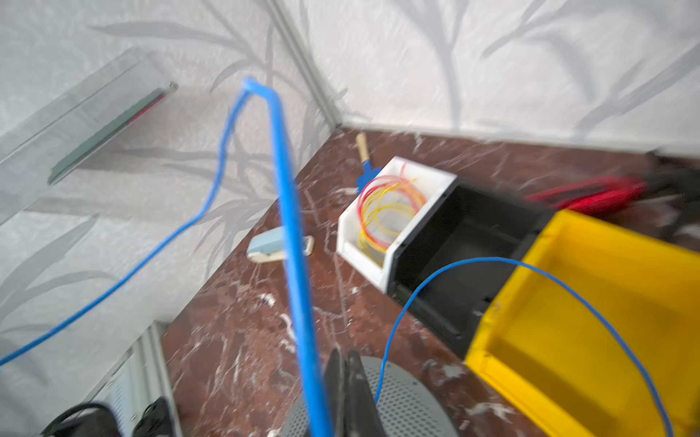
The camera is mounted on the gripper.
From where this photo was taken, how far away is the surface at [554, 72]? Report lengths in centimetres. Round it. Answer in a sentence.
Answer:
From where the picture was taken, the surface at [554, 72] is about 37 cm away.
Depth check: is the surface at [86, 270] in front of the surface at [54, 99] from the camera's point of view? Answer yes or no.
Answer:
no
Report the depth value at the surface at [192, 400]. Report lengths in centimetres. Round it. Answer in a sentence.
Answer:
The depth at the surface at [192, 400] is 44 cm.
Can you tell how far the surface at [62, 402] is from the camera? Report lengths in centimetres. Round it. Answer in a sentence.
Answer:
Measured from the camera, the surface at [62, 402] is 56 cm away.
From the viewpoint of this shot, is the surface at [184, 221] under 90 cm away? Answer yes or no.
Answer:
yes
What is the depth value of the surface at [356, 242]? Report lengths in centimetres. Round it. Answer in a sentence.
Answer:
The photo places the surface at [356, 242] at a depth of 43 cm.
Using depth, how far is the surface at [54, 99] from the surface at [62, 402]? Report lengths in centimetres. Round it. Answer in a sentence.
Answer:
The direct distance between the surface at [54, 99] and the surface at [62, 402] works out to 61 cm.
